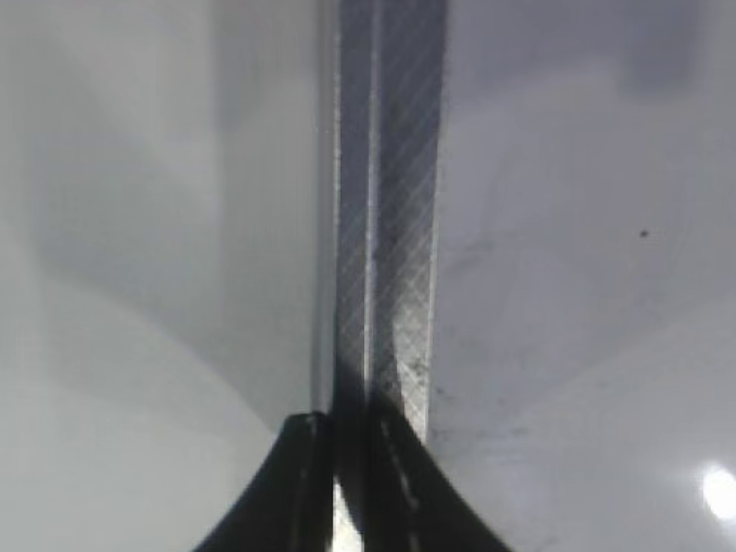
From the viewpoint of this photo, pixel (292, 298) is 103 mm away.
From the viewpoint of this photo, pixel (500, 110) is 96 mm away.
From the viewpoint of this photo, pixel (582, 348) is 109 mm away.
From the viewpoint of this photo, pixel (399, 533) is 82 mm away.
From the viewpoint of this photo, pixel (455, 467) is 113 mm away.
